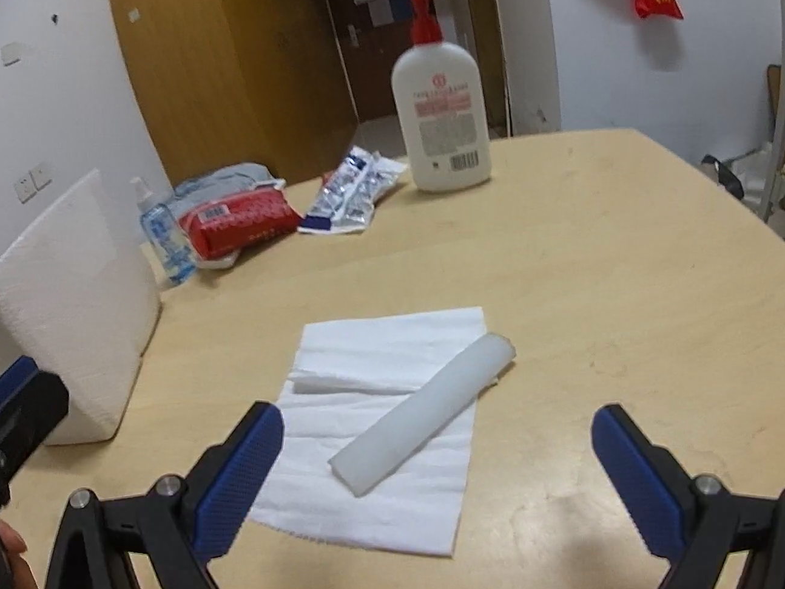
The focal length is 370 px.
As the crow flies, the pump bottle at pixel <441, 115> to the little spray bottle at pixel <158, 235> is 314mm.
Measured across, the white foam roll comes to 24mm.
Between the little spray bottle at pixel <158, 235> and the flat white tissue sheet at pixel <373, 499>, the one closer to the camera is the flat white tissue sheet.
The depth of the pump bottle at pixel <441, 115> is 306mm.
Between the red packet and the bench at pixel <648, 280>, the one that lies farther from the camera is the red packet.
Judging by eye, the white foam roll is 170mm from the camera.
